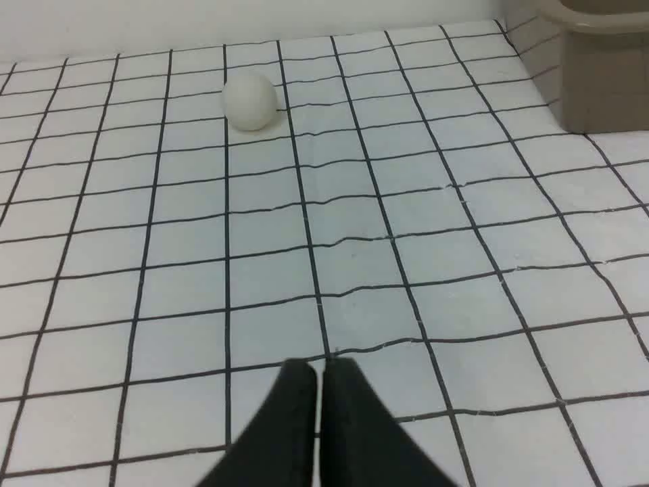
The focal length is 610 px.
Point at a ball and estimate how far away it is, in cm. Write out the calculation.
Position in the image: (250, 101)
Edge pixels: (240, 72), (260, 130)
Apparent size = sqrt((260 - 240)**2 + (130 - 72)**2) = 61 px
Physical size ~ 4.2 cm
Distance = focal length * physical size / apparent size = 610 * 4.2 / 61 = 42.0 cm
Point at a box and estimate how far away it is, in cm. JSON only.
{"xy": [634, 88], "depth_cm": 36.2}
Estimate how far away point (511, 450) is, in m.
0.25
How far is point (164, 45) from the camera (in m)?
0.55
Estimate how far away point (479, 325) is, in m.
0.29
